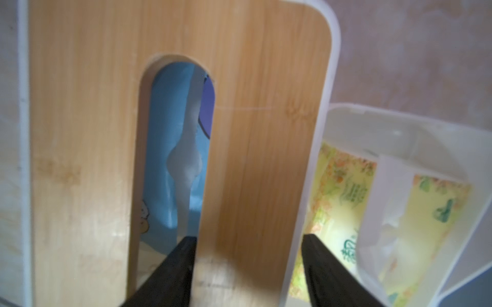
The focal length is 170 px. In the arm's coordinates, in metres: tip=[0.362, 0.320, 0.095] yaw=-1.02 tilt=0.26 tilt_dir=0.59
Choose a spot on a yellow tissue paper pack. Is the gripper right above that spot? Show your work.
Yellow tissue paper pack: pixel (344, 174)
Going straight down, the gripper lands at: (248, 249)
Offset right in the image ~ 0.065 m
Offset up in the image ~ 0.031 m
Image right, in the arm's axes = (cos(yaw), sin(yaw)) = (cos(-1.02), sin(-1.02)) = (0.523, -0.852)
Image up, in the arm's axes = (-sin(yaw), cos(yaw)) = (0.852, 0.523)
Move = offset right * image right + offset up * image up = 0.065 * (0.523, -0.852) + 0.031 * (0.852, 0.523) = (0.060, -0.039) m
Goal = tip + move = (0.362, 0.320) + (0.060, -0.039) = (0.422, 0.281) m
Length of the move = sqrt(0.060**2 + (-0.039)**2) = 0.072 m
Lined up (within 0.02 m)? 0.072 >= 0.02, so no
